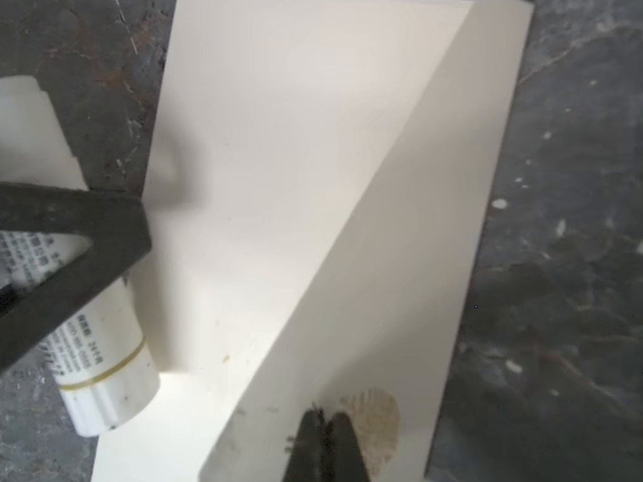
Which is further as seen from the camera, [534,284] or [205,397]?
[205,397]

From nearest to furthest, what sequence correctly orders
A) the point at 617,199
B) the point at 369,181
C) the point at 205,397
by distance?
1. the point at 617,199
2. the point at 369,181
3. the point at 205,397

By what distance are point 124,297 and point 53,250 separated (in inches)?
0.96

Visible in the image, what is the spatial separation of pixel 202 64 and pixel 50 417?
0.14 meters

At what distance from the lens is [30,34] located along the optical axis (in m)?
0.17

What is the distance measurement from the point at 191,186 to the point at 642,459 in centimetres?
13.5

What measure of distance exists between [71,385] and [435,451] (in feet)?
0.33

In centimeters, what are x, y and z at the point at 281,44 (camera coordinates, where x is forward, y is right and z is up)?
(12.4, -1.2, 5.6)

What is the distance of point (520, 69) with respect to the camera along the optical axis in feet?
0.33

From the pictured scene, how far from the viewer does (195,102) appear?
0.14 meters

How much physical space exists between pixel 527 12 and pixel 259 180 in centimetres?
8.3

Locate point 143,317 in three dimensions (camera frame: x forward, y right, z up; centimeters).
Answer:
(15.3, -6.1, -2.4)

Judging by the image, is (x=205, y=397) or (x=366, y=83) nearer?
(x=366, y=83)

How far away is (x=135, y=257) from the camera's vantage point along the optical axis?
11.9cm

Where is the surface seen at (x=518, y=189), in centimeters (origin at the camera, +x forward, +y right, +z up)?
(10.3, 4.8, 1.2)

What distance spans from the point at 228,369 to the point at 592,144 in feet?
0.38

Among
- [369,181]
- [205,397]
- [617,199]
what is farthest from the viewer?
[205,397]

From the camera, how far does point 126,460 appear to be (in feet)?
0.53

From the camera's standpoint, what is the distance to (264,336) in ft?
0.43

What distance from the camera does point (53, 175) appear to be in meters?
0.11

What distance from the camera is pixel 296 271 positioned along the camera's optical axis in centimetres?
12.7

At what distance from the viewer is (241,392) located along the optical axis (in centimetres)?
13.7

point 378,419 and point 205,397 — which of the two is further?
point 205,397
